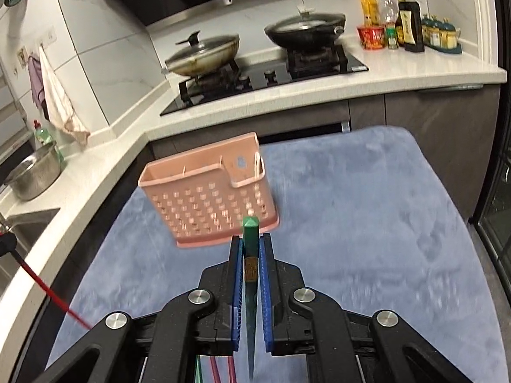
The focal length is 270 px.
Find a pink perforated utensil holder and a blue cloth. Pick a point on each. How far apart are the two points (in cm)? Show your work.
Pink perforated utensil holder: pixel (202, 190), depth ≈ 37.9 cm
Blue cloth: pixel (375, 234), depth ≈ 36.2 cm
Offset across the image ≈ 26.2 cm
Depth offset = 37.9 - 36.2 = 1.7 cm
Distance = sqrt(offset across the image^2 + depth offset^2) = sqrt(26.2^2 + 1.7^2) = 26.3 cm
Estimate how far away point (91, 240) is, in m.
0.580
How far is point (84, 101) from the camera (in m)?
0.818
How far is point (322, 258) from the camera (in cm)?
36.0
